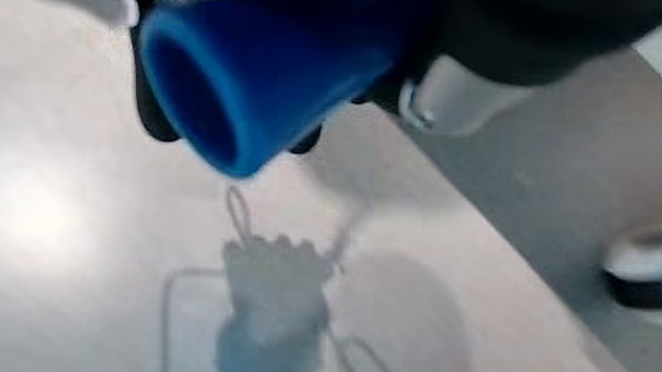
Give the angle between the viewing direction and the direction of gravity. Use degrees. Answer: 26
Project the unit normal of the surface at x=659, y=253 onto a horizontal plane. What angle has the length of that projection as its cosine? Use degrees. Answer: 11
